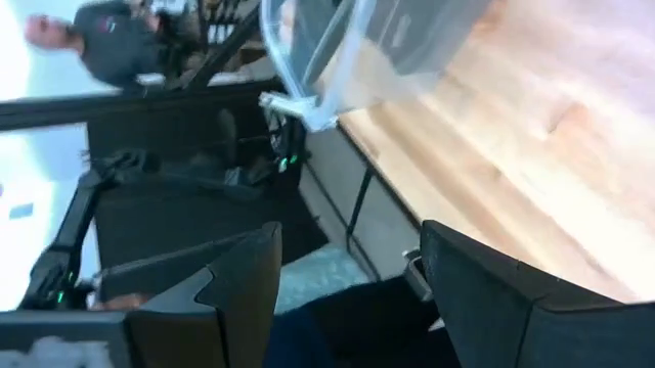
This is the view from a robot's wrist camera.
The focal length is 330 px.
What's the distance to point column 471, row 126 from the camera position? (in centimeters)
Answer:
34.0cm
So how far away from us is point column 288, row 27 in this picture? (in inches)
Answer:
13.8in
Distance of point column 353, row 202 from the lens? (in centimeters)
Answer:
241.4cm
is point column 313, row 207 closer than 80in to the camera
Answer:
no
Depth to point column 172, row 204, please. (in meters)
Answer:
2.696m
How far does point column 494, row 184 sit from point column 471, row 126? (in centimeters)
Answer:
6.4cm
